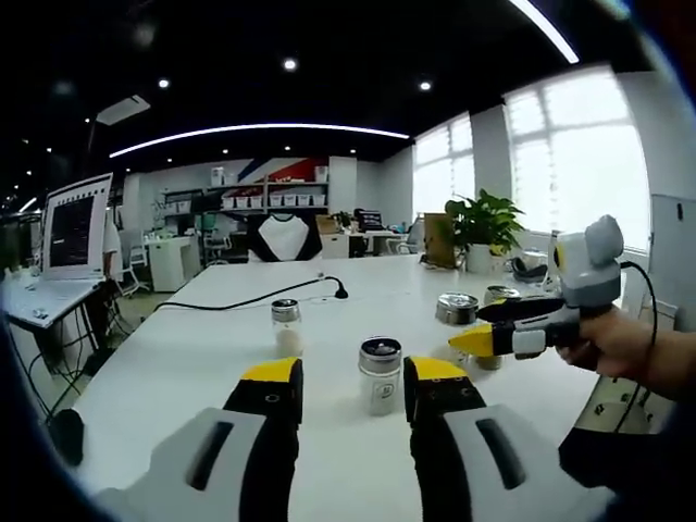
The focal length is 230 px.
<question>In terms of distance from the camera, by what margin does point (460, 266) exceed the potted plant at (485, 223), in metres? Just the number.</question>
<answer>0.15</answer>
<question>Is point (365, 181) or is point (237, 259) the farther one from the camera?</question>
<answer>point (365, 181)</answer>
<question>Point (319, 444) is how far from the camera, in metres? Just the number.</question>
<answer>0.17</answer>
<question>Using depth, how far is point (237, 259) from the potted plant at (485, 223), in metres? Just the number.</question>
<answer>4.51</answer>
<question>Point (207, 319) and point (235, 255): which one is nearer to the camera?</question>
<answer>point (207, 319)</answer>
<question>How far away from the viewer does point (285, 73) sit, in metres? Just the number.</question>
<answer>2.14</answer>
